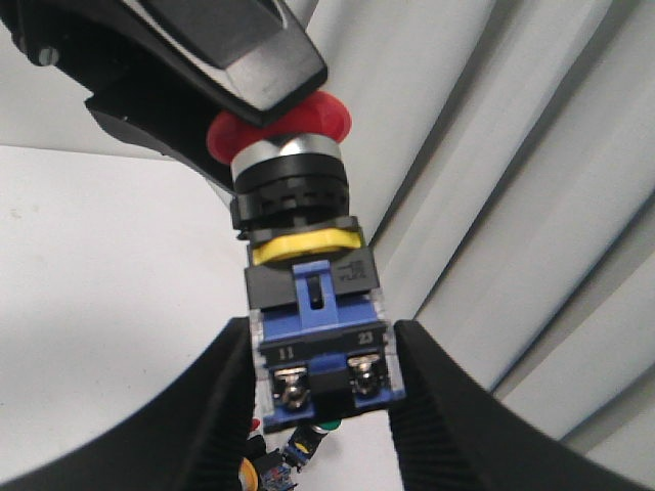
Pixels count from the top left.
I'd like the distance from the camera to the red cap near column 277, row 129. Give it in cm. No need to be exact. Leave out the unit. 12
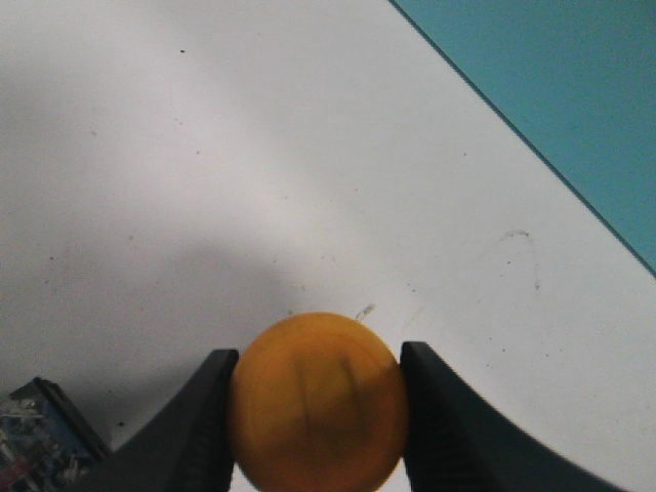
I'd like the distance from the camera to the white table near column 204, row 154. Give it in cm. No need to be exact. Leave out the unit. 20
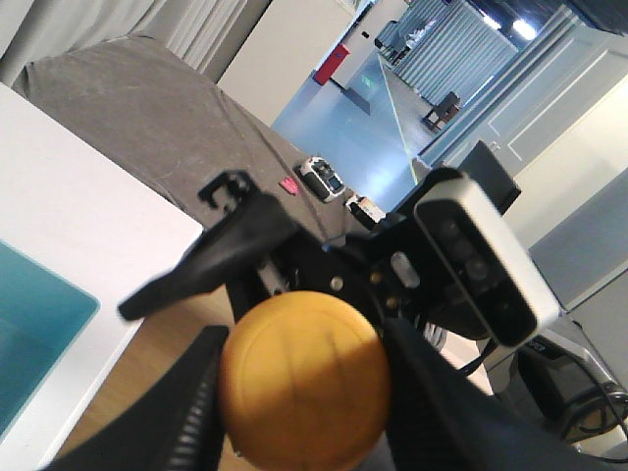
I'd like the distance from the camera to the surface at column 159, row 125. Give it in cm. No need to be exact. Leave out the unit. 117
